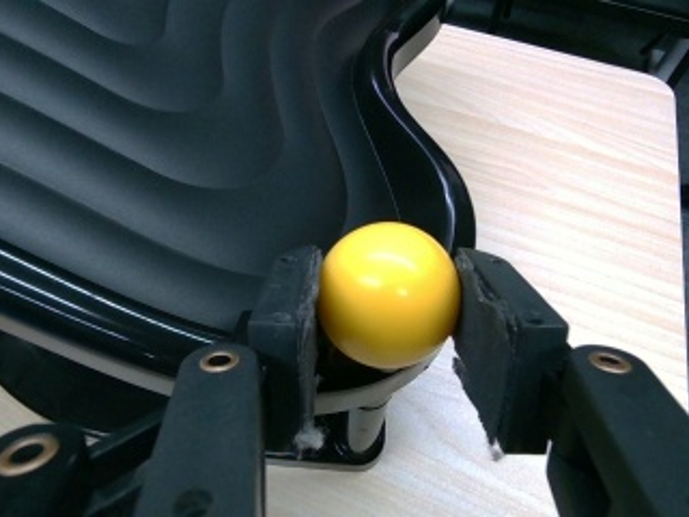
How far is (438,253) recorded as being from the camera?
0.099 metres

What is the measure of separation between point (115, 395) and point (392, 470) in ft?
0.435

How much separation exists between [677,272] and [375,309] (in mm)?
270

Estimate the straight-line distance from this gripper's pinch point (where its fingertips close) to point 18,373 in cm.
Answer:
20.1

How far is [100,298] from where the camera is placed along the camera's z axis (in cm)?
11.3

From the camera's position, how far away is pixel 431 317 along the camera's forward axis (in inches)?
3.63

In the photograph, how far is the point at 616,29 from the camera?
162.6 cm

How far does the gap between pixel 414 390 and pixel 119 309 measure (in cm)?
16.3

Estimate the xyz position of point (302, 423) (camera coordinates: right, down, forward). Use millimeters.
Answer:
(-7, 27, 77)

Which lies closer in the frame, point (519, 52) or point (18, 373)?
point (18, 373)

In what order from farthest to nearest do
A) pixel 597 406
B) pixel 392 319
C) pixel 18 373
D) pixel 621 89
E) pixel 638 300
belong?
pixel 621 89 > pixel 638 300 > pixel 18 373 > pixel 392 319 > pixel 597 406

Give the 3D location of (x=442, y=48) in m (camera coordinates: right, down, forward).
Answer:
(0.086, -0.184, 0.408)

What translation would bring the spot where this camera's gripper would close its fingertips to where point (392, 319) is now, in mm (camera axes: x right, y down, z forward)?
(0, 5, -22)

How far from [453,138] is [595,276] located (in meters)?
0.136

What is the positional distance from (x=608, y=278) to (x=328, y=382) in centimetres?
23.2

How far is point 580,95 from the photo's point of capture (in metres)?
0.377

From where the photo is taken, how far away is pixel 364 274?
9.2 cm

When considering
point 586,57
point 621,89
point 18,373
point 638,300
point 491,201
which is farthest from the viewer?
point 586,57

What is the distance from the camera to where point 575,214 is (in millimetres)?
301

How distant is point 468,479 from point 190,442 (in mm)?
186

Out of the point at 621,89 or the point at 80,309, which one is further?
the point at 621,89

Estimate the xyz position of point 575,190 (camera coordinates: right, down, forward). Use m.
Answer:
(0.156, -0.046, 0.314)

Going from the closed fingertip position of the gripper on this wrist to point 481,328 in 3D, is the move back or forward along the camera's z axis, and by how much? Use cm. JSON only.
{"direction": "back", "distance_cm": 2.6}

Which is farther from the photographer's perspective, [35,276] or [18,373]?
[18,373]

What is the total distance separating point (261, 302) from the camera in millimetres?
77

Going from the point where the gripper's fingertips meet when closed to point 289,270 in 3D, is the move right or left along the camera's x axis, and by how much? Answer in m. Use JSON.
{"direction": "left", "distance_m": 0.020}

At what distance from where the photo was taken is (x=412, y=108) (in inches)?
14.05
